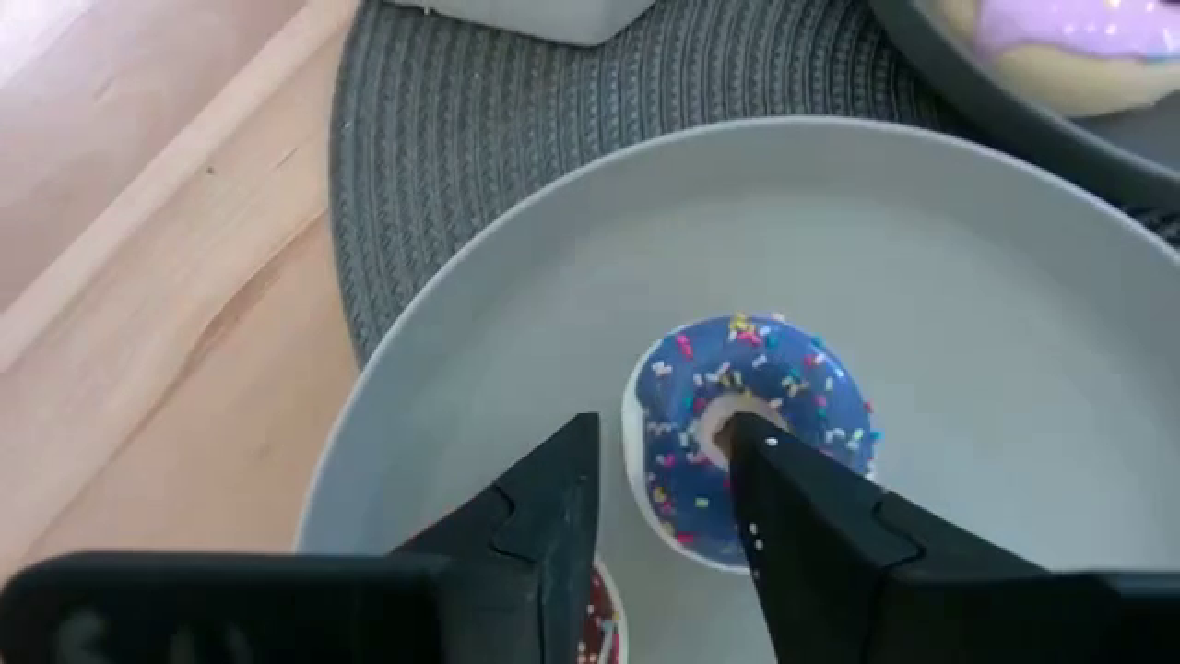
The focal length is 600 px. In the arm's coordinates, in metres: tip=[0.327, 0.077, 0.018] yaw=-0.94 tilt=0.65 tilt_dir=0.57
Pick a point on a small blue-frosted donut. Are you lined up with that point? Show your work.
Small blue-frosted donut: pixel (683, 391)
Where the gripper would land if lowered vertically: (650, 442)
Offset right in the image ≈ 0.006 m
Offset up in the image ≈ 0.008 m
Image right, in the arm's axes = (cos(yaw), sin(yaw)) = (cos(-0.94), sin(-0.94)) = (0.590, -0.808)
Image up, in the arm's axes = (-sin(yaw), cos(yaw)) = (0.808, 0.590)
Move = offset right × image right + offset up × image up = 0.006 × (0.590, -0.808) + 0.008 × (0.808, 0.590) = (0.010, 0.000) m
New position = tip + move = (0.327, 0.077) + (0.010, 0.000) = (0.337, 0.077) m
Distance to move = √(0.010² + 0.000²) = 0.010 m
Lined up (within 0.02 m)? 0.010 < 0.02, so yes
